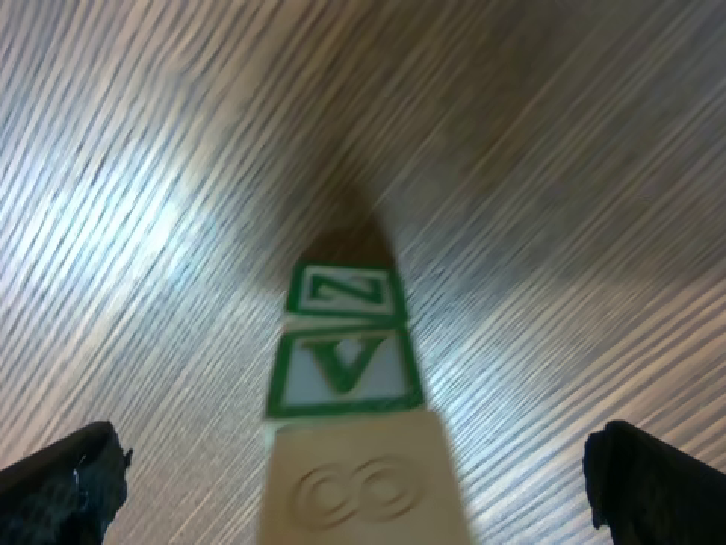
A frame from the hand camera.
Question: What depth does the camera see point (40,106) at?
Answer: Looks like 12.0 cm.

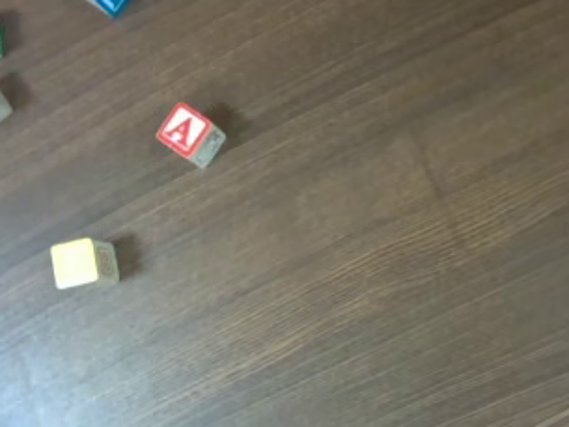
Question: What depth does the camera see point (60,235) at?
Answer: Looks like 48.1 cm.

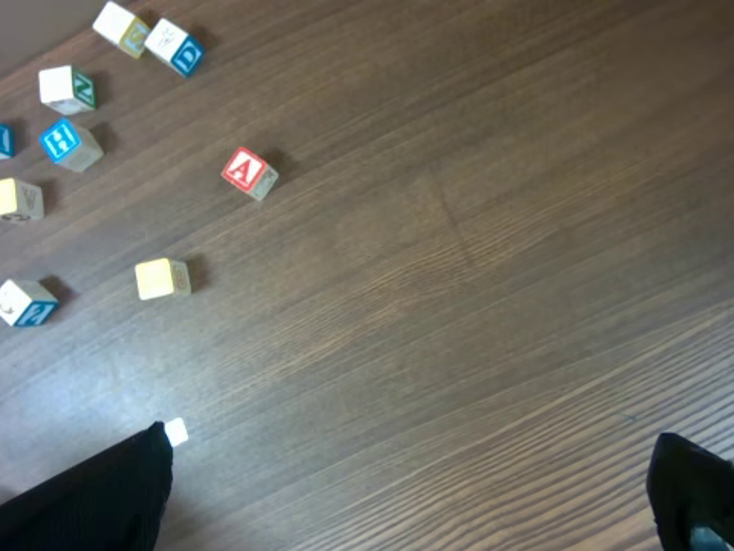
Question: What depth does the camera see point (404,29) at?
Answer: Looks like 44.7 cm.

